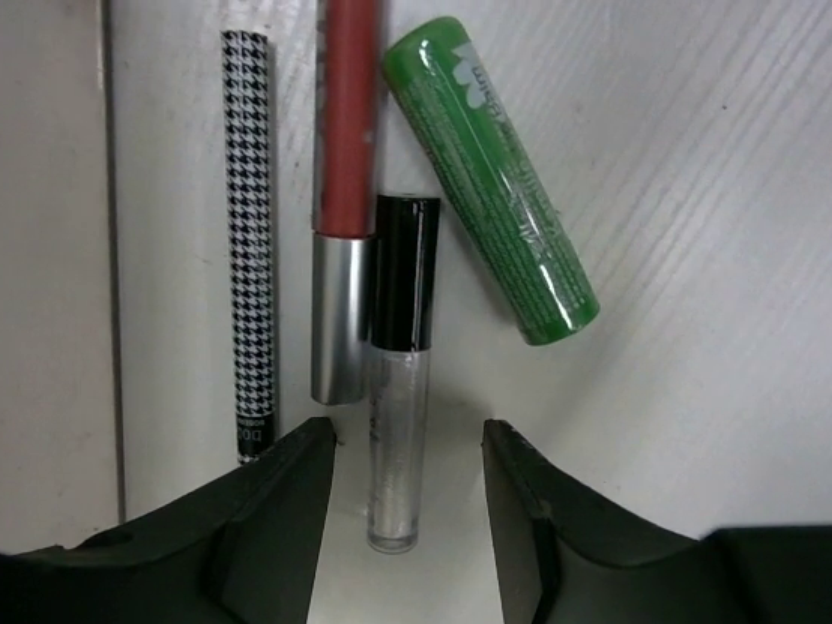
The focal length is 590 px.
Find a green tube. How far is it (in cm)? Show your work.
Location: (437, 78)
Edges: (413, 30), (566, 336)
Size in the image = sqrt((566 - 413)^2 + (336 - 30)^2) = 342 px
Actual size ≈ 6.9 cm
Distance = focal length * actual size / size in the image = 590 * 6.9 / 342 = 11.9 cm
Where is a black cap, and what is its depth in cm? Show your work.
Location: (407, 221)
Edges: (400, 350), (409, 197)
Size in the image = sqrt((409 - 400)^2 + (350 - 197)^2) = 153 px
Actual size ≈ 3.4 cm
Distance = focal length * actual size / size in the image = 590 * 3.4 / 153 = 13.1 cm
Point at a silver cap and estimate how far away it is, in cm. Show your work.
Location: (340, 261)
Edges: (337, 404), (342, 239)
Size in the image = sqrt((342 - 337)^2 + (404 - 239)^2) = 165 px
Actual size ≈ 3.9 cm
Distance = focal length * actual size / size in the image = 590 * 3.9 / 165 = 13.9 cm
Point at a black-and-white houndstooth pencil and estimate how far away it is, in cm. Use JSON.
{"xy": [244, 48], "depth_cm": 11.8}
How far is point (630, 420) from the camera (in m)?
0.155
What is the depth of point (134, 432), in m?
0.153
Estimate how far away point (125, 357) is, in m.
0.146
